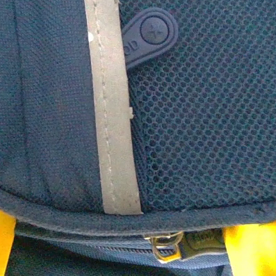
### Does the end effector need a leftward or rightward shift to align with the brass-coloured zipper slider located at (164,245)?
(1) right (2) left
1

